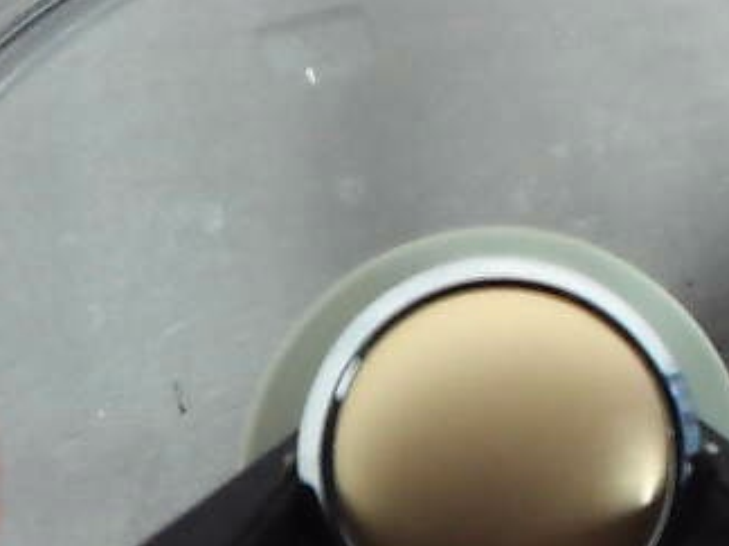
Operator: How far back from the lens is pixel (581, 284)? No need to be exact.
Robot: Somewhere near 111 mm.
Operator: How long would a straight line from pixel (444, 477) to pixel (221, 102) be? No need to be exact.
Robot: Just about 426 mm.
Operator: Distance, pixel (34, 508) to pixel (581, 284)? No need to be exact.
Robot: They're about 416 mm apart.
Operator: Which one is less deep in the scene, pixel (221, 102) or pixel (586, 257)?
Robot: Pixel (586, 257) is the nearer one.
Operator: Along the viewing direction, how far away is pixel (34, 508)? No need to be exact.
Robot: Roughly 478 mm from the viewpoint.
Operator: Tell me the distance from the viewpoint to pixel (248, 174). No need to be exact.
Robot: 507 mm from the camera.
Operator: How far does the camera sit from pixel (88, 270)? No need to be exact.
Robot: Its depth is about 508 mm.
